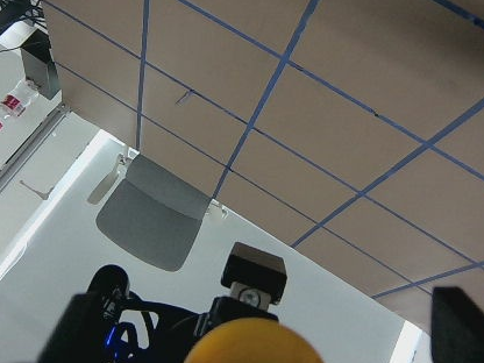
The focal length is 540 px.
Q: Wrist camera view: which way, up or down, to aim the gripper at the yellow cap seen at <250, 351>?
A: down
